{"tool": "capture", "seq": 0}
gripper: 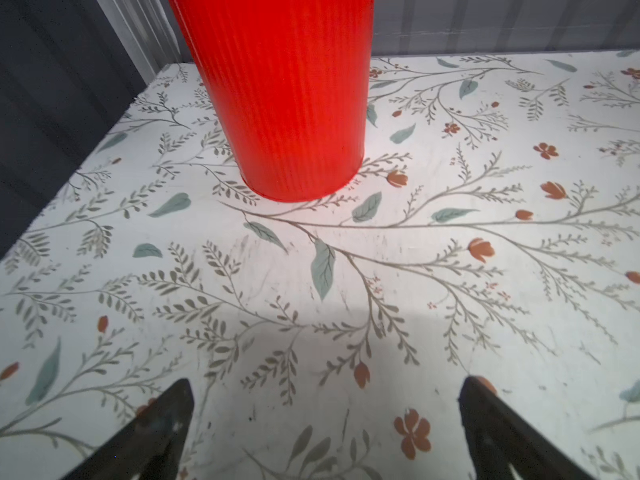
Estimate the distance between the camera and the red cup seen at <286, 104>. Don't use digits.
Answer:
One hundred forty-three millimetres.
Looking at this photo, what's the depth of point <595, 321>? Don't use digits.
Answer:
One hundred thirty-seven millimetres.
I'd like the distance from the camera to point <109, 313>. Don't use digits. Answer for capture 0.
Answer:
One hundred sixty-eight millimetres.
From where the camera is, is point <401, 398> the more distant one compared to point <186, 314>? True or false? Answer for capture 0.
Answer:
False.
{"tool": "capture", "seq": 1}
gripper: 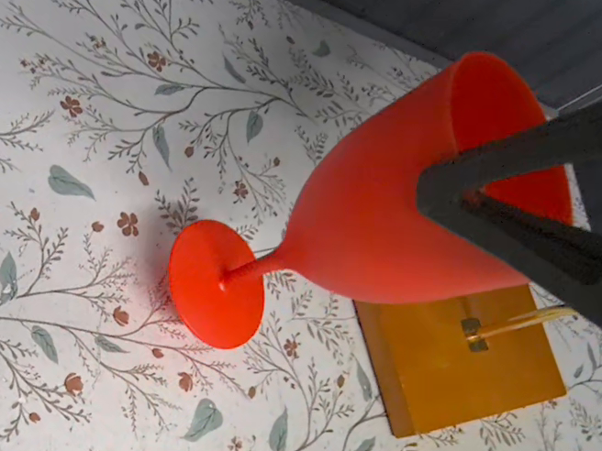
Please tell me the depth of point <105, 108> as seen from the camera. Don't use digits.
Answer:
Four hundred twelve millimetres.
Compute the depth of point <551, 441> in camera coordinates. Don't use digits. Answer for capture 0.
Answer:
One hundred fourteen millimetres.
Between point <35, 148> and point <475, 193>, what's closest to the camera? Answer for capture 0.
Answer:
Point <475, 193>.
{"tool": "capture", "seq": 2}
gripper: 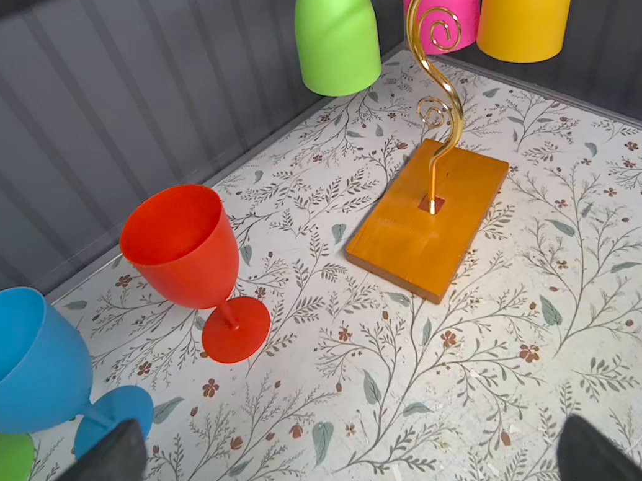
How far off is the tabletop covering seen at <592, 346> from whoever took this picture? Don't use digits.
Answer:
Three hundred eighty-nine millimetres.
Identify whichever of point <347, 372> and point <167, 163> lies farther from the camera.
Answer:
Point <167, 163>.
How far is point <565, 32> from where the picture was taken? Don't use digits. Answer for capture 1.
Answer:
Eight hundred thirty-one millimetres.
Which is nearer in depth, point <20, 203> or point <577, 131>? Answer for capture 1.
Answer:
Point <577, 131>.
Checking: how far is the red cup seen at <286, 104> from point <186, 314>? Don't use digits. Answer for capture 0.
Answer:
One hundred twenty-six millimetres.
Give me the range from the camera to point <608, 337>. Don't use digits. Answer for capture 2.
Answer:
Three hundred ninety-one millimetres.
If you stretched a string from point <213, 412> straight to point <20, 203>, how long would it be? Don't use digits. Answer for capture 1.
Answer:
One hundred sixty-eight millimetres.
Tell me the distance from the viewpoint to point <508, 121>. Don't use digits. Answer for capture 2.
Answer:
Five hundred ninety-five millimetres.
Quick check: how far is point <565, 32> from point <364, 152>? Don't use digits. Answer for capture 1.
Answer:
Six hundred seventeen millimetres.
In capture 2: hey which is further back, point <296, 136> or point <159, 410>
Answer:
Point <296, 136>.
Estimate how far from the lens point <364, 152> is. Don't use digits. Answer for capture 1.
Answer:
Two hundred eighty-one millimetres.
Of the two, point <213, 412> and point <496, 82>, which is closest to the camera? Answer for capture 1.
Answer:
Point <496, 82>.
